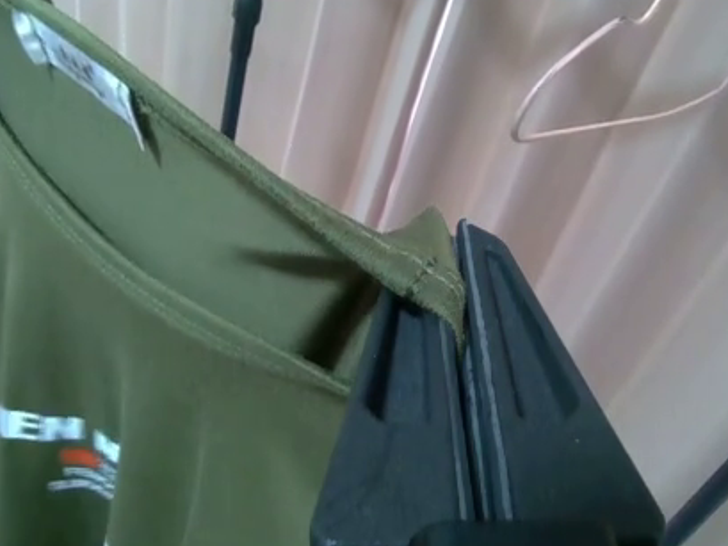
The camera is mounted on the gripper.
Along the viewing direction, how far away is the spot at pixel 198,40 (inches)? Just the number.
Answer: 38.6
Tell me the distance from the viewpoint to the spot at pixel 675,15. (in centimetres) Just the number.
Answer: 62.5
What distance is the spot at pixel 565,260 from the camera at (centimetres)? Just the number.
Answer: 81.8
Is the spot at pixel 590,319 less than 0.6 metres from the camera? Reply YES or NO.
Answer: NO.
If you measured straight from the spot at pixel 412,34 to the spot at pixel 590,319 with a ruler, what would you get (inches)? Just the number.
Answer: 19.0
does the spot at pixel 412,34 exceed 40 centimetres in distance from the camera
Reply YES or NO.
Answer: YES.
